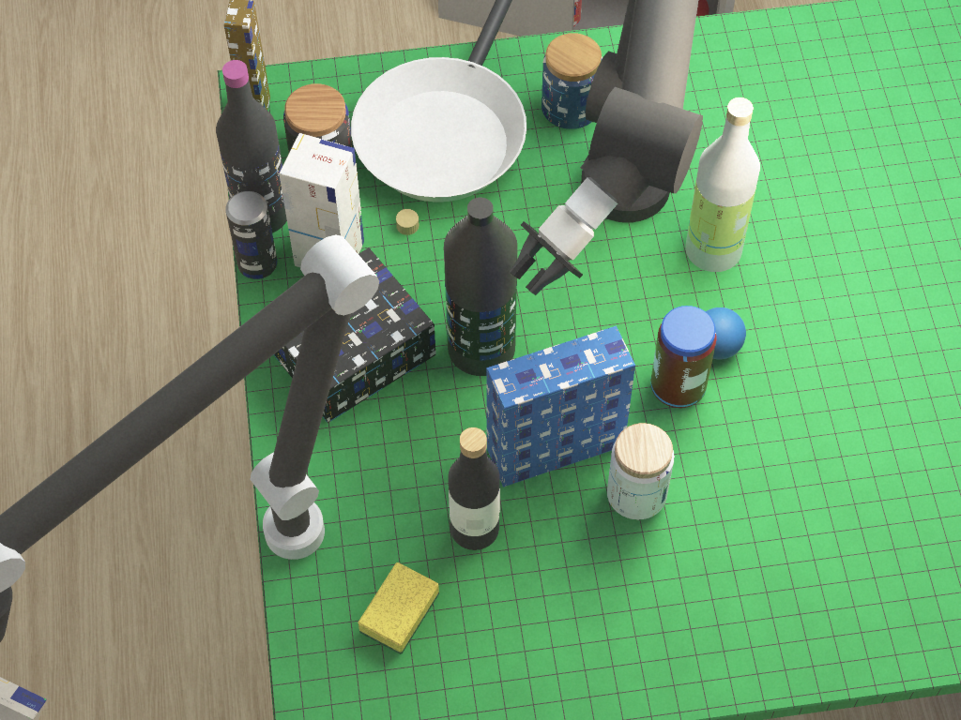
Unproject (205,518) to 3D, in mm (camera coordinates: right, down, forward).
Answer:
(-490, 283, 3232)

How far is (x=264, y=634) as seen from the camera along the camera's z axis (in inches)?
122.87

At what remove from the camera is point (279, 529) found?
217.4 cm

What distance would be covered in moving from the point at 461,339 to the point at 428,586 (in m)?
0.32

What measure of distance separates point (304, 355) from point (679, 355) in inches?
20.19

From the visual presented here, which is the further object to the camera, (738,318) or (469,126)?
(469,126)

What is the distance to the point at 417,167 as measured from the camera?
98.29 inches

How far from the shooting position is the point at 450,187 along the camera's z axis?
247.9cm

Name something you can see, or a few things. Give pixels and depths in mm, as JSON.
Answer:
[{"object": "bottle", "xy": [480, 290], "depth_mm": 2156}, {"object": "can", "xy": [251, 234], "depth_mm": 2316}]

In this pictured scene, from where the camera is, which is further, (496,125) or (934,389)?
(496,125)

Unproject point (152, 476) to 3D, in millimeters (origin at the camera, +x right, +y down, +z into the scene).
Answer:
(-591, 211, 3276)

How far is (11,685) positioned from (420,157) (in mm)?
929

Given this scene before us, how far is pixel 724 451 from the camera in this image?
2.28 metres

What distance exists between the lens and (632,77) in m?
2.02

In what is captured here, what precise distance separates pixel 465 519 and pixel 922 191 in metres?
0.82

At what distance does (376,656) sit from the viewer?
2.14 m

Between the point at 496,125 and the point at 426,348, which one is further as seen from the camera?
the point at 496,125

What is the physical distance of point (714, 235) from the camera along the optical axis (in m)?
2.34
